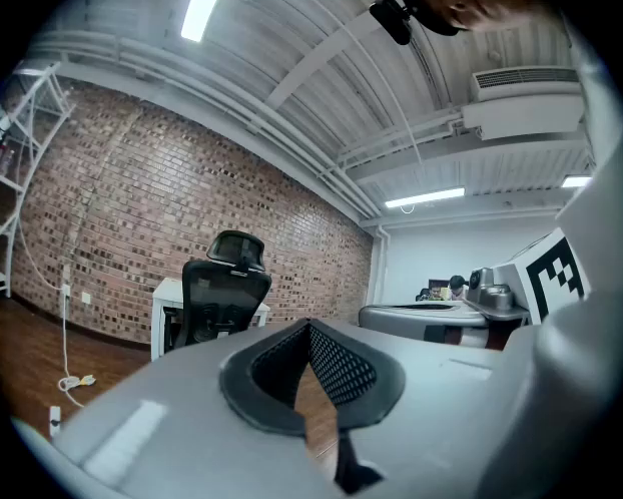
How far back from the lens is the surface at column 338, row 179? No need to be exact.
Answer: approximately 209 centimetres
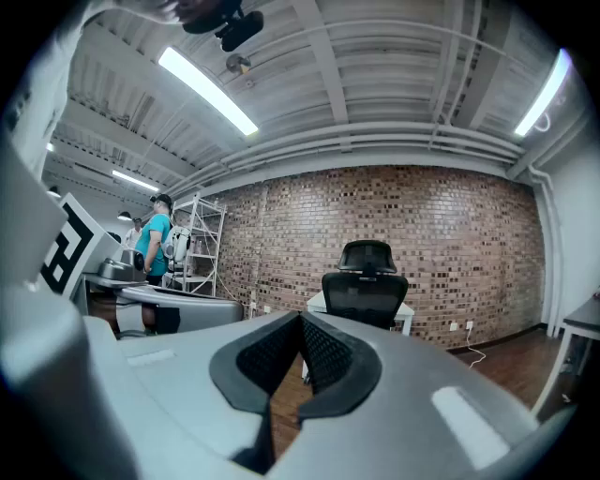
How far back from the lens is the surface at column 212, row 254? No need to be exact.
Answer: approximately 230 centimetres
